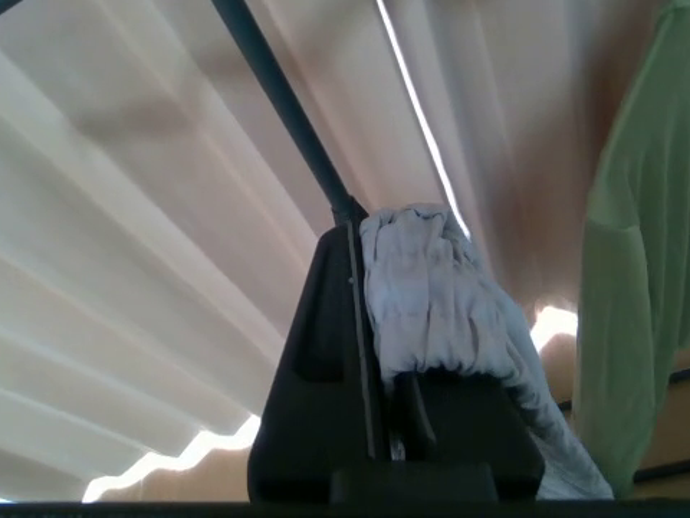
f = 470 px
Operator: How far away from the viewer does the spot at pixel x=33, y=476 sit?
Options: 125.9 cm | 186.4 cm
Robot: 125.9 cm
Operator: Estimate the distance between the camera and the spot at pixel x=227, y=419.
Options: 28.2 cm | 58.8 cm | 122.5 cm
Robot: 122.5 cm
Operator: What's the z-distance of the spot at pixel x=667, y=433 from the camera?
Options: 42.2 cm | 92.4 cm | 8.8 cm | 19.3 cm
Robot: 92.4 cm
Operator: Check: the spot at pixel x=148, y=343 nearer than 200 cm to camera?
Options: Yes | No
Robot: Yes
Operator: How much distance separates the camera from the spot at pixel x=95, y=346?
Options: 844.0 cm | 401.4 cm | 90.8 cm | 190.9 cm
Robot: 90.8 cm
Operator: How far does the spot at pixel x=154, y=377 lie from the point of view of this shot?
Options: 477.3 cm | 1034.2 cm | 220.3 cm | 101.7 cm
Robot: 101.7 cm
